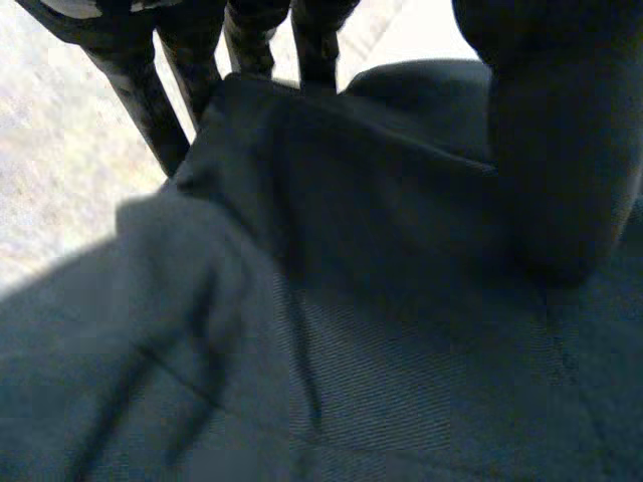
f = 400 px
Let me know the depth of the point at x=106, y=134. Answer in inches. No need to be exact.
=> It's 18 in away.
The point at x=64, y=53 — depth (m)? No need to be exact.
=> The camera is 0.43 m from the point at x=64, y=53.
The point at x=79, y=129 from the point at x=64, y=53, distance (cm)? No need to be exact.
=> Somewhere around 8 cm.
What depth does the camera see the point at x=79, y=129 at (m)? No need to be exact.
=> Around 0.44 m.
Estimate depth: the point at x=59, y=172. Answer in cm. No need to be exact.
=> Somewhere near 45 cm.
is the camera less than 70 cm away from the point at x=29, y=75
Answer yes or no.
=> Yes.
